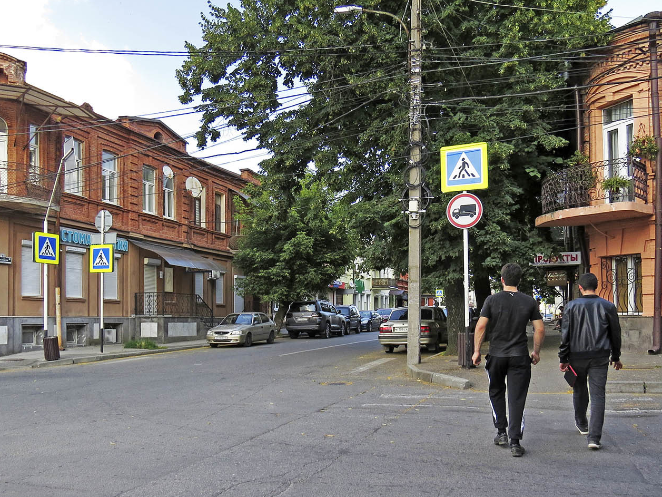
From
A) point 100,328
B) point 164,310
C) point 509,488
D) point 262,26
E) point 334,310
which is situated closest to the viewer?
point 509,488

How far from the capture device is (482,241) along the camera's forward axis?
50.5 ft

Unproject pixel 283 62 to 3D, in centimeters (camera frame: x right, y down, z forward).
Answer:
(-131, -505, 1806)

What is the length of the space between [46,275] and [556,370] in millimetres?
15337

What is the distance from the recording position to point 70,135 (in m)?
24.7

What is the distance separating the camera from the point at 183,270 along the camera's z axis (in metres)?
32.7

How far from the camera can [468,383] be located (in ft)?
37.9

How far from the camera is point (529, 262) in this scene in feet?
52.4

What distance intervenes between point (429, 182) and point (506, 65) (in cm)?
313

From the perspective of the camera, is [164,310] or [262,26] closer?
[262,26]

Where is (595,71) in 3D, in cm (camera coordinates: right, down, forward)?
(654, -437, 1658)

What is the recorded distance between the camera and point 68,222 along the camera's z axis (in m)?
24.5

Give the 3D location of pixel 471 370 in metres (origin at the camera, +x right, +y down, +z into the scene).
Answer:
(2.77, 2.41, 13.16)

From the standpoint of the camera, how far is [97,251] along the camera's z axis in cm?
2117

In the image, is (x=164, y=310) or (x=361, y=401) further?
(x=164, y=310)

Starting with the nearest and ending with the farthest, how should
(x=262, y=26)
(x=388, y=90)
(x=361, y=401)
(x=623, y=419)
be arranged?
(x=623, y=419)
(x=361, y=401)
(x=388, y=90)
(x=262, y=26)

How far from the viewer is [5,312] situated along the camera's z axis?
21.2 m

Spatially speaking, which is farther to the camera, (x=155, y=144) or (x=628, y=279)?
(x=155, y=144)

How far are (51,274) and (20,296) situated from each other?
1.66m

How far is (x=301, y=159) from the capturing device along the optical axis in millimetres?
18628

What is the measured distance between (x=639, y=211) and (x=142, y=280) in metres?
21.0

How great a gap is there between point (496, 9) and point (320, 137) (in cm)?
546

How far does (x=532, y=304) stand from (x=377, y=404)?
12.9 feet
